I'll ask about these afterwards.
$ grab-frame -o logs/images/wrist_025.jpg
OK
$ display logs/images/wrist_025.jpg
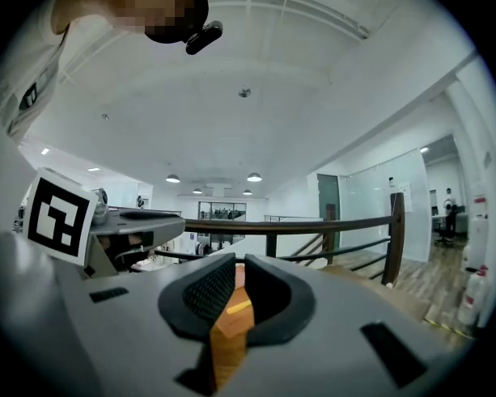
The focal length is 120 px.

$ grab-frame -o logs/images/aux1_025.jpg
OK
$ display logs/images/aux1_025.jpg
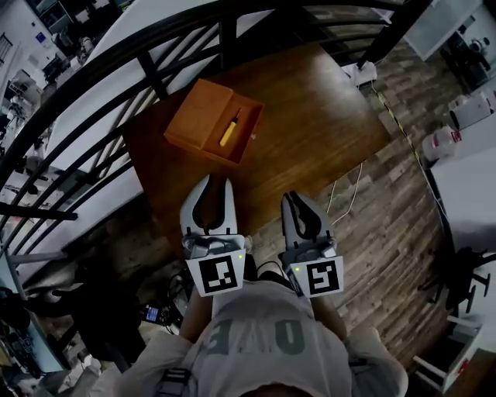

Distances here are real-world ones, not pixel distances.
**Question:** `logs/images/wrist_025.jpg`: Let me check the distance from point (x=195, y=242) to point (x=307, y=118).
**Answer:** about 25.7 ft

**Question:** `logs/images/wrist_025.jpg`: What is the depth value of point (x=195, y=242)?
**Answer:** about 22.5 ft

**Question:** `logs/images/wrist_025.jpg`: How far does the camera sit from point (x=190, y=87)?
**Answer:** about 5.7 ft

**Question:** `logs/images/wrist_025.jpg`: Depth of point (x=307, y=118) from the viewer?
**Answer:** about 7.8 ft

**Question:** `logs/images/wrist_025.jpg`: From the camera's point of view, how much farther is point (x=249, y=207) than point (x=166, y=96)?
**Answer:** about 17.1 ft

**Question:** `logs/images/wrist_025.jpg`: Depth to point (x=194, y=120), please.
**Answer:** about 8.6 ft

